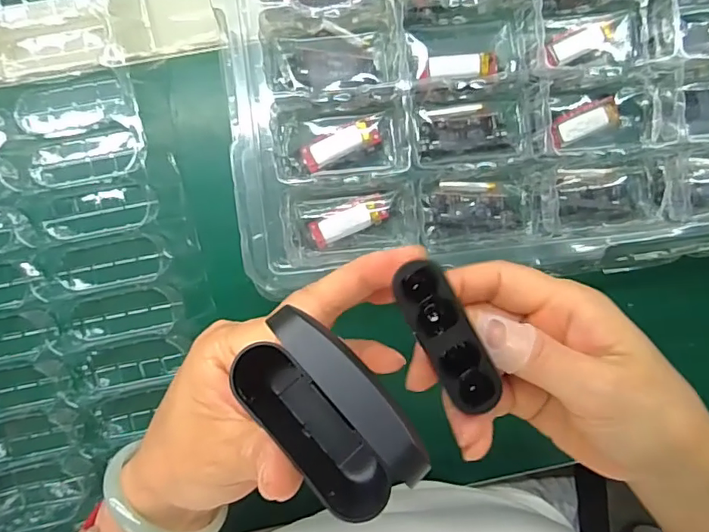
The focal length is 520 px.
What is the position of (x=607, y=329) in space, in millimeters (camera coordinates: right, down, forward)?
(102, 25, 207)

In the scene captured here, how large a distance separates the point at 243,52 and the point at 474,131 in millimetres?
137

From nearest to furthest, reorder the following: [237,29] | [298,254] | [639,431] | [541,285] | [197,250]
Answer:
[639,431] → [541,285] → [237,29] → [298,254] → [197,250]

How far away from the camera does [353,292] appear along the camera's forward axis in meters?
0.210

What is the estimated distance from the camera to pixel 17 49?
0.306 metres

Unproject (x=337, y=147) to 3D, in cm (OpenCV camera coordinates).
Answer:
(-0.9, -6.6, 29.0)

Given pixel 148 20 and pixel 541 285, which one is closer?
pixel 541 285

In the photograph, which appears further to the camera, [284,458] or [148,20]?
[148,20]

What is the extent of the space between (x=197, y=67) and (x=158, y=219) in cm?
9.4

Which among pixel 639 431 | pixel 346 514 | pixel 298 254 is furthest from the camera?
pixel 298 254

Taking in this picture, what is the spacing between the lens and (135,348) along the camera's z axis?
32.9cm

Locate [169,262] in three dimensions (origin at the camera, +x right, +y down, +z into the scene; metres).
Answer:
(-0.110, -0.003, 0.320)

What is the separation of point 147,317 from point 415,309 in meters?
0.202

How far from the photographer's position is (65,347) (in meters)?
0.322

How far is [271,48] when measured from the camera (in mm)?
280

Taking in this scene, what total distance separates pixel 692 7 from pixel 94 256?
0.381 m

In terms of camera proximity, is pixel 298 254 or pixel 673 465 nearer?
pixel 673 465

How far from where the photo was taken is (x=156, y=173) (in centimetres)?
31.3

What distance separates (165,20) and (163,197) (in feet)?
0.335

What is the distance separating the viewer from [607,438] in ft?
0.661

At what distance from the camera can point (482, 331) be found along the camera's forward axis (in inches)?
8.20

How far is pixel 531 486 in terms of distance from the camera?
381 millimetres

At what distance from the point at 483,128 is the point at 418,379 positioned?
0.541 feet
